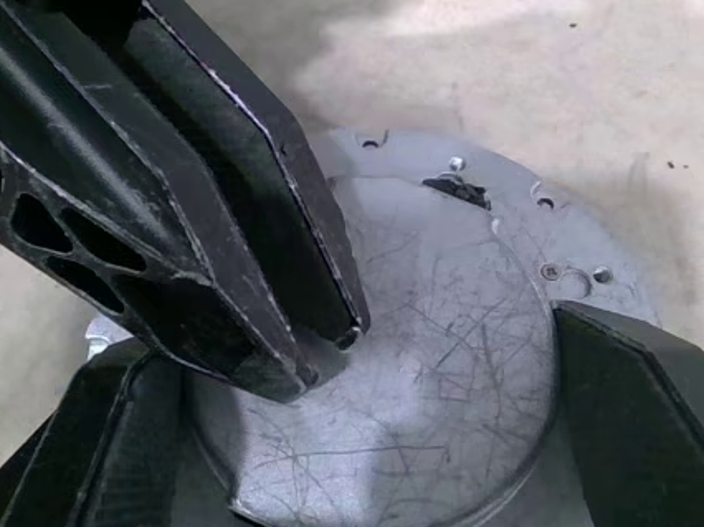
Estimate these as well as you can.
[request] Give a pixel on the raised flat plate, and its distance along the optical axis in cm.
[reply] (453, 365), 9.8 centimetres
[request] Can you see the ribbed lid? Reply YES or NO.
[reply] NO.
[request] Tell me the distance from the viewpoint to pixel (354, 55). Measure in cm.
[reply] 18.0
